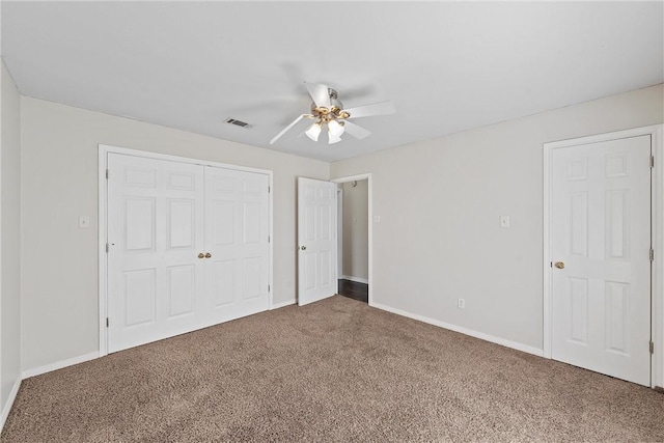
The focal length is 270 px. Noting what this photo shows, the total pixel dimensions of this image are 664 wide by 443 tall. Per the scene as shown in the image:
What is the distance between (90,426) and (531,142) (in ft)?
13.6

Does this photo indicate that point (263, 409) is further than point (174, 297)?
No

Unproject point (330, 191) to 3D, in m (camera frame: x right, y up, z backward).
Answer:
(-0.03, 0.51, -4.62)

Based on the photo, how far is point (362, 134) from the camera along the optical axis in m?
2.43

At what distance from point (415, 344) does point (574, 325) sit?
1.41 m

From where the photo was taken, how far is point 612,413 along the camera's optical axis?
1836 mm

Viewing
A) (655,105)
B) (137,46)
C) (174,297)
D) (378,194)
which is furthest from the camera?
(378,194)

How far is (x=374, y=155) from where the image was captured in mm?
4078

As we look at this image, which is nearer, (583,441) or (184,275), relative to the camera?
(583,441)

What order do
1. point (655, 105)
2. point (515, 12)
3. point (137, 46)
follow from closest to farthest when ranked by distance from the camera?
point (515, 12)
point (137, 46)
point (655, 105)

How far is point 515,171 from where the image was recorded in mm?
2787

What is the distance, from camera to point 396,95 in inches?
89.3

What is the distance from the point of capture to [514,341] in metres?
2.79

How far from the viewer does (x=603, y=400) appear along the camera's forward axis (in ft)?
6.44

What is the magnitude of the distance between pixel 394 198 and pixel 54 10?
3.44m

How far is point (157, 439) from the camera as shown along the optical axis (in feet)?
5.32

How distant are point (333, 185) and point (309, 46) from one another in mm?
3066

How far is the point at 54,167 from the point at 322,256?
3.26m

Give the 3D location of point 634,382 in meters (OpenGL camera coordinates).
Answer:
(2.40, -1.28, -2.17)

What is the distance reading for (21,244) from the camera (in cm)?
225

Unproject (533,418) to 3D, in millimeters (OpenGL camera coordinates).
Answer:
(1318, -1287, -1786)

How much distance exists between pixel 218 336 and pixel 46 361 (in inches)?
54.5

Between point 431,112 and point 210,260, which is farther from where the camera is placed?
point 210,260
